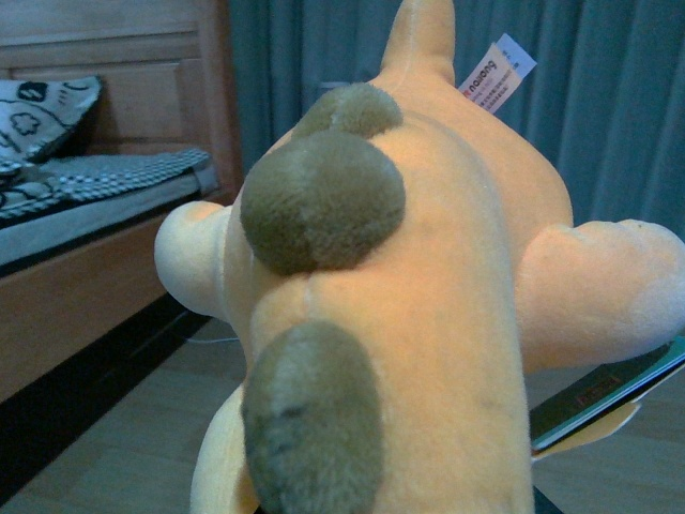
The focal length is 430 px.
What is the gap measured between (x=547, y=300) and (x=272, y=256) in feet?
0.272

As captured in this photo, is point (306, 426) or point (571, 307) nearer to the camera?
point (306, 426)

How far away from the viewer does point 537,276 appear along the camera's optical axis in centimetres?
11.4

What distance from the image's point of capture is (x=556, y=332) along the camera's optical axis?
0.373ft

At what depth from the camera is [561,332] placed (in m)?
0.114

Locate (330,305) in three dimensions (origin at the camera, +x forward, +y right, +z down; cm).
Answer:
(5.8, -0.2, 0.6)

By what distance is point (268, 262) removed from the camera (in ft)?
0.208

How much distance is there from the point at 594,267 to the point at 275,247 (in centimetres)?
9.3

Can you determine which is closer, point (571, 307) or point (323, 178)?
point (323, 178)

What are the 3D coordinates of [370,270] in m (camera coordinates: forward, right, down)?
(0.062, 0.004, 0.001)

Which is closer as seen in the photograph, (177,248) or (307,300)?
(307,300)

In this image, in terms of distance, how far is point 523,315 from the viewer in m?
0.114

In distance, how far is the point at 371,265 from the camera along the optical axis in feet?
0.205

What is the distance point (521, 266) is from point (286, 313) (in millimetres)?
78

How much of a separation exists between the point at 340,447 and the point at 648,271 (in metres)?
0.106

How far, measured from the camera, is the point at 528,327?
11.4 centimetres

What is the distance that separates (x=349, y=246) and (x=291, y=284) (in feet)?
0.033

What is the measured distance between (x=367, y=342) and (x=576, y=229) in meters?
0.097

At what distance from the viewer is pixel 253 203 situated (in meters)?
0.061

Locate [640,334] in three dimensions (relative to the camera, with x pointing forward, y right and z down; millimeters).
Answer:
(112, 79, 19)

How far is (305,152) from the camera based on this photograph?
0.061m
